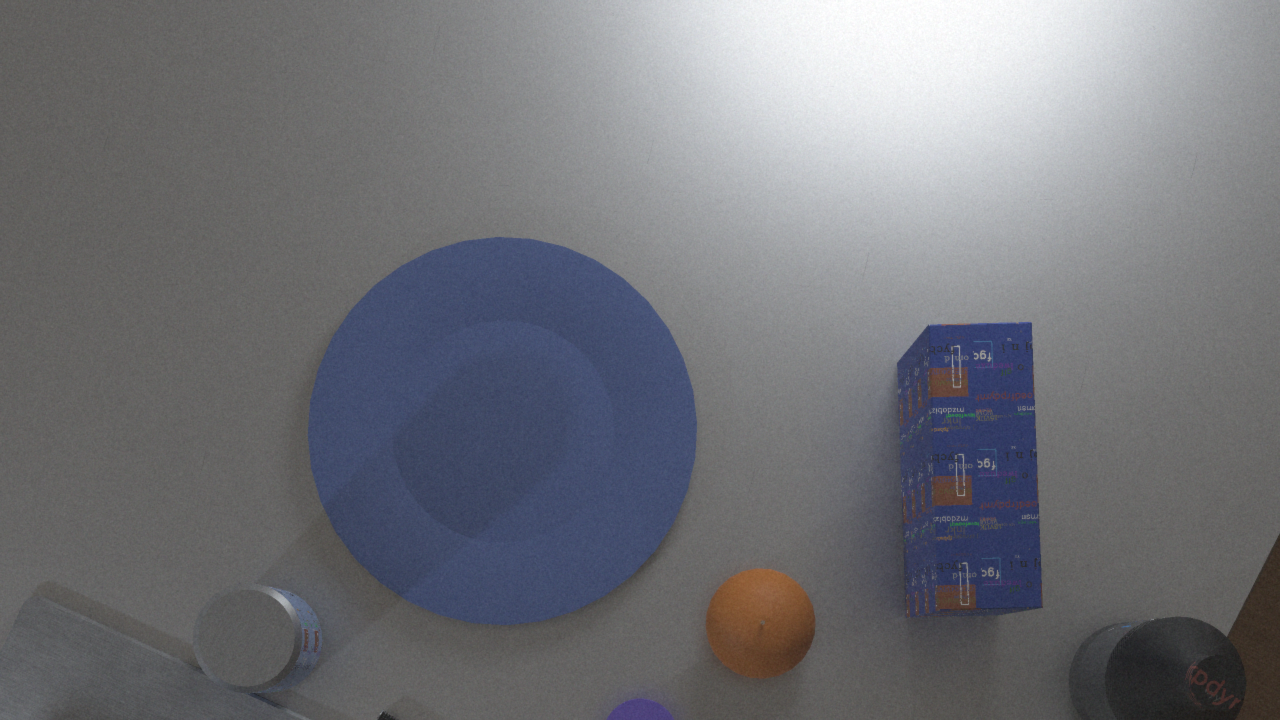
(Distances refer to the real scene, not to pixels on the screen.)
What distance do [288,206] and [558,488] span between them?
25.5cm

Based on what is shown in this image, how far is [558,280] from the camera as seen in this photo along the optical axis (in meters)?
1.926

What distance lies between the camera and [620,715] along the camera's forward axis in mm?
1862

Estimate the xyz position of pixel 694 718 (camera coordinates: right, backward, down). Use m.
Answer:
(0.035, -1.908, 0.229)

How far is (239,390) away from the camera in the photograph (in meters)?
1.931

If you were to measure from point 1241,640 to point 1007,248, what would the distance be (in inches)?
36.01

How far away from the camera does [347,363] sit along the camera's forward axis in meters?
1.919

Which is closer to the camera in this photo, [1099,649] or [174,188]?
[1099,649]

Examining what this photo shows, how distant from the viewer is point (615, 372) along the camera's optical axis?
75.77 inches

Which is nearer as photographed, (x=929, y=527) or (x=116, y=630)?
(x=929, y=527)

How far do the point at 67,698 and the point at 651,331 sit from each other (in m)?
0.439

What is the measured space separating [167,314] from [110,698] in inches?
9.82

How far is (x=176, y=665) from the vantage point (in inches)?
74.80

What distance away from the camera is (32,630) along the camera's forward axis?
1.902 meters

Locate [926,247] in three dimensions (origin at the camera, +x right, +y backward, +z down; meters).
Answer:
(0.186, -1.940, -0.073)

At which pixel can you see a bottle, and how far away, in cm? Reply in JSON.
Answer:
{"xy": [1157, 672], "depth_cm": 168.7}

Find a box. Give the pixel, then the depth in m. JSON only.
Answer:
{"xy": [969, 471], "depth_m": 1.712}

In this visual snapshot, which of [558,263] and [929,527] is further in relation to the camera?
[558,263]

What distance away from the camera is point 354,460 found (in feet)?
6.282
